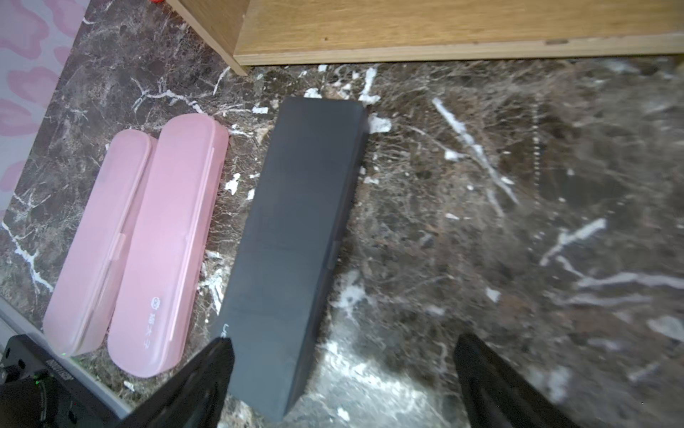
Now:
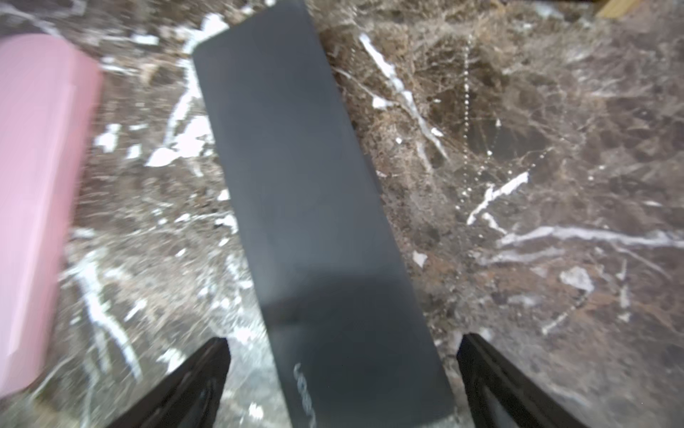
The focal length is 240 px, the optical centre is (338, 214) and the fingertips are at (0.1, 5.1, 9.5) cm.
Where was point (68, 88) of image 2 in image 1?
[210, 150]
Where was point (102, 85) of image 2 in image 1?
[229, 145]
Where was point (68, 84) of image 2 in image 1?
[210, 147]
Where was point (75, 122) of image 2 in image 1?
[212, 174]
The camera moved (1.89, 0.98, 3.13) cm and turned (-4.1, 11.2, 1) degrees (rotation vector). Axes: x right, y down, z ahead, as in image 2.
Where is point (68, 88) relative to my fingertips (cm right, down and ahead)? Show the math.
Same point in image 1: (210, 150)
Lens distortion: small
Without the rotation = (210, 150) rotated by (4.1, -11.2, -1) degrees = (136, 124)
Disparity in x = 136 - 68 = 68 px
Pixels from centre = 136 - 338 = -202 px
Depth = (focal length · move right - pixels from centre · move ahead) / disparity = (240 · 1.89 - (-202) · 3.13) / 68 = (453.6 - (-632.26)) / 68 = 1085.86 / 68 = 16.0 cm
Right of the camera ≈ -18.1 cm
Down from the camera ≈ -7.9 cm
Offset = (right, down, depth) - fingertips = (-18.1, -7.9, 16.0) - (0.1, 5.1, 9.5) = (-18.2, -13.0, 6.5) cm
Between the fingers? no
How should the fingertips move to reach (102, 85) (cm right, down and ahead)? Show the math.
Same point in image 1: (229, 145)
Lens distortion: small
Without the rotation = (229, 145) rotated by (4.1, -11.2, -1) degrees = (161, 119)
Disparity in x = 161 - 102 = 59 px
Pixels from centre = 161 - 338 = -177 px
Depth = (focal length · move right - pixels from centre · move ahead) / disparity = (240 · 1.89 - (-177) · 3.13) / 59 = (453.6 - (-554.01)) / 59 = 1007.61 / 59 = 17.1 cm
Right of the camera ≈ -16.9 cm
Down from the camera ≈ -8.6 cm
Offset = (right, down, depth) - fingertips = (-16.9, -8.6, 17.1) - (0.1, 5.1, 9.5) = (-17.0, -13.7, 7.6) cm
Between the fingers? no
